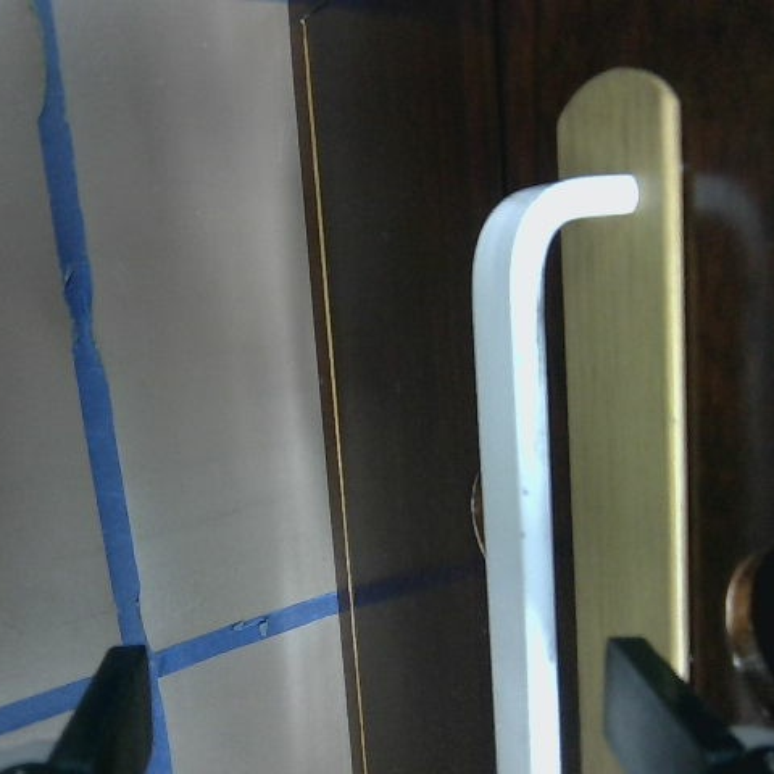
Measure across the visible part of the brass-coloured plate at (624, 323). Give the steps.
Actual size ≈ 2.5 cm
Opposite edges: (568, 422), (686, 418)
Size in the image = √((686 - 568)² + (422 - 418)²) = 118 px
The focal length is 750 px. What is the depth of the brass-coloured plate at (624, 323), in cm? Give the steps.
Distance from the camera = focal length × actual size / size in the image = 750 × 2.5 / 118 = 15.9 cm
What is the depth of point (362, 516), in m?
0.281
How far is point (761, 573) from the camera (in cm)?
14.4
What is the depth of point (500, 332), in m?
0.143
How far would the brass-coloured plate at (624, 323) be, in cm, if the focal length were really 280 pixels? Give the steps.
Distance from the camera = focal length × actual size / size in the image = 280 × 2.5 / 118 = 5.9 cm
